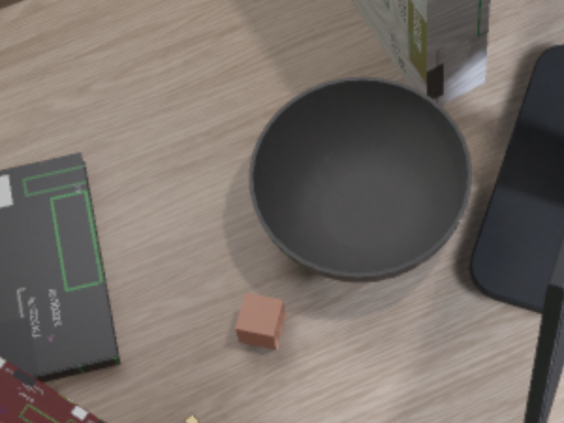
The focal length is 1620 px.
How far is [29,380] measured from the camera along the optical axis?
931 millimetres

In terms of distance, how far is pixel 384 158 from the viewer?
1211mm

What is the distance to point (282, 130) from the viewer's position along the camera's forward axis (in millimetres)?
1183

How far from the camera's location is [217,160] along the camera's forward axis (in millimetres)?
1230

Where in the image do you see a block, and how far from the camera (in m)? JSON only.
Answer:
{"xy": [260, 320], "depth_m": 1.142}

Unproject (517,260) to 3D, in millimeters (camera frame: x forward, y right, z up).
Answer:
(1164, 170, -35)

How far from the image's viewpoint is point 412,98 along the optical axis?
3.858 feet

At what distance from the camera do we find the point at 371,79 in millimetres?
1176

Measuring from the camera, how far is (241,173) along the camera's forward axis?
122.3cm

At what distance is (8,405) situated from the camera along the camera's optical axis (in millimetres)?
926

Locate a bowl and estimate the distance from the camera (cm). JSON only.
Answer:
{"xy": [360, 179], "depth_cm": 120.9}
